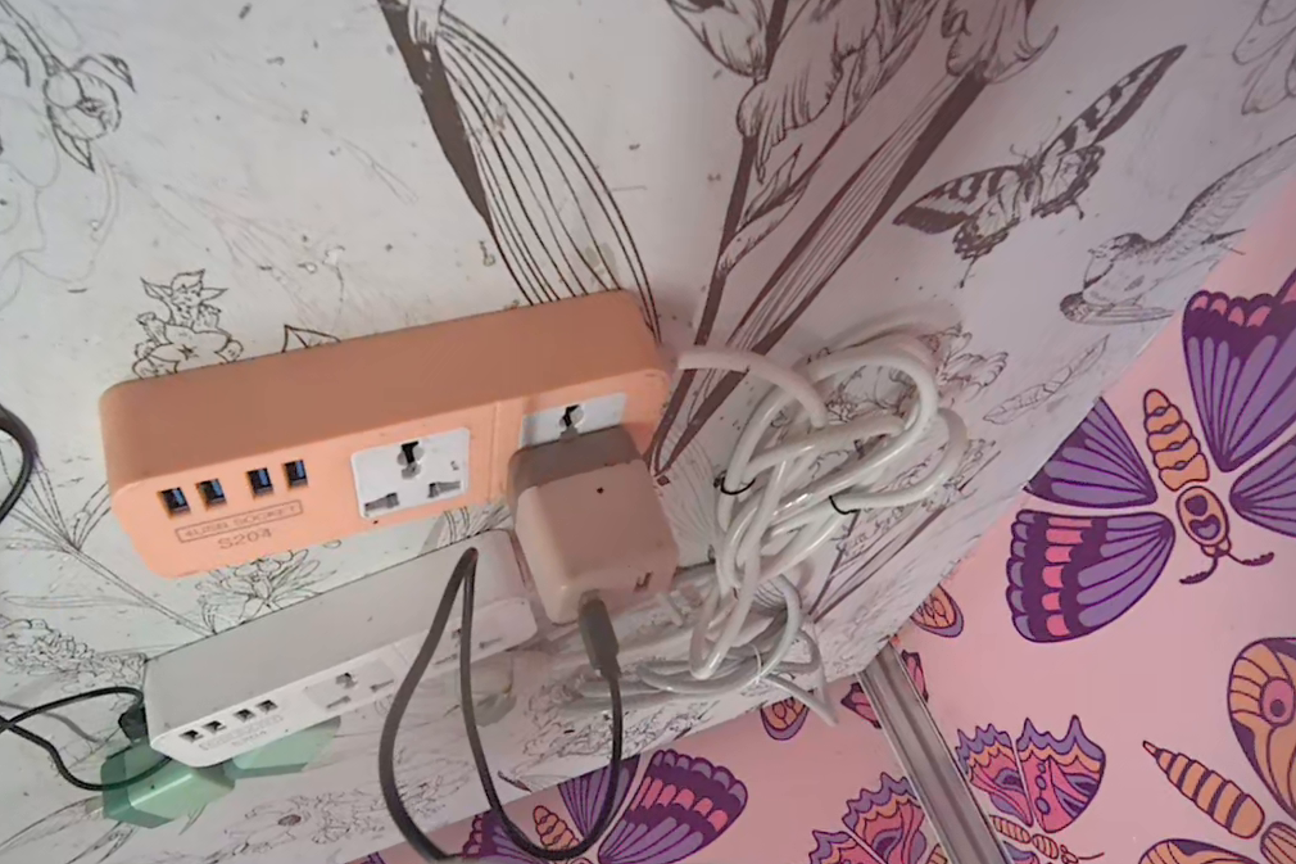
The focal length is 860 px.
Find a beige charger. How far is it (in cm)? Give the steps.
Position in the image: (592, 527)
Edge pixels: (564, 437), (615, 606)
Size in the image = √((615 - 564)² + (606 - 437)²) = 177 px
Actual size ≈ 5.1 cm
Depth = focal length · actual size / size in the image = 860 · 5.1 / 177 = 24.8 cm
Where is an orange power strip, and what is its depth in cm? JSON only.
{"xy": [380, 435], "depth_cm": 23.7}
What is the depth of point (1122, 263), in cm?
37.5
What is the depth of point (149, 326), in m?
0.22
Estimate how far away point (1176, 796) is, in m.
0.55
